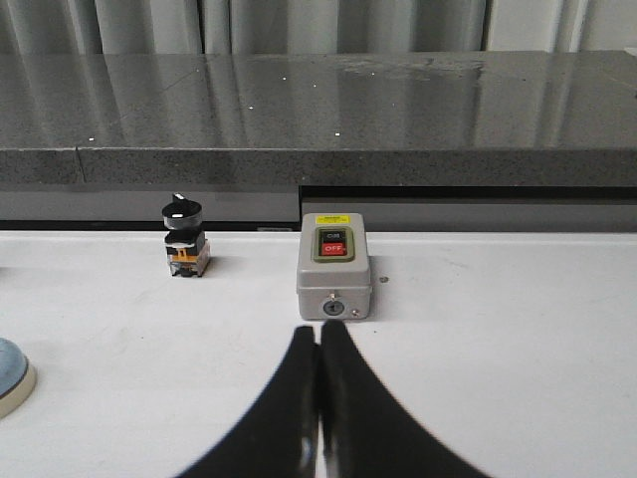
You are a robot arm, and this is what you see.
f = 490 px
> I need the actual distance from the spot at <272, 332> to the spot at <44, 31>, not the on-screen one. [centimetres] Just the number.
108.4
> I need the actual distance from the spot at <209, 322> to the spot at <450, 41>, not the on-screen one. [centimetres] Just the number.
94.7
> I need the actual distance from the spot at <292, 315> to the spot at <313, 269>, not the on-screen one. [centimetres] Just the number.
5.2
